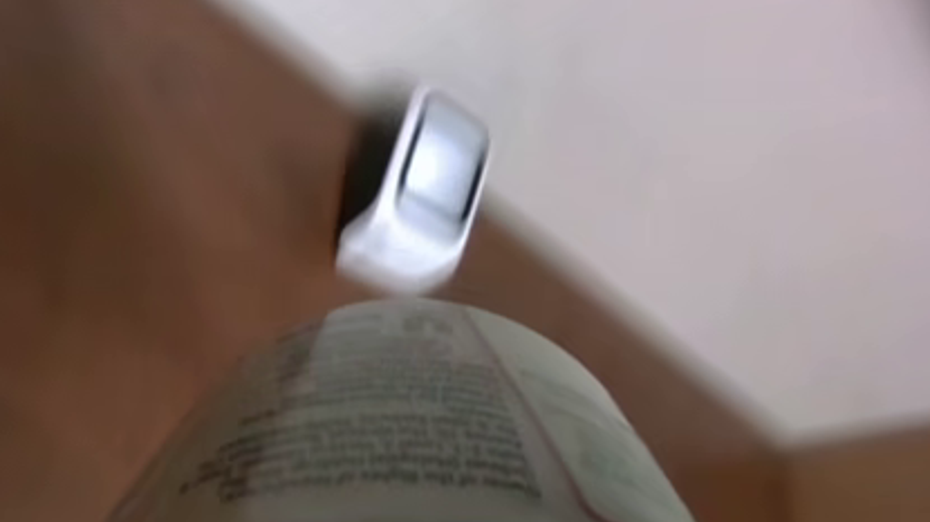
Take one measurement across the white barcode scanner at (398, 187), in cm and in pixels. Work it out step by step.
Real size ~ 10.5 cm
Opposite edges: (348, 175), (476, 207)
Apparent size = sqrt((476 - 348)**2 + (207 - 175)**2) = 132 px
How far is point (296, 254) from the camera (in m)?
0.526
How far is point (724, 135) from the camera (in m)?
0.572
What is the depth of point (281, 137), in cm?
54.5
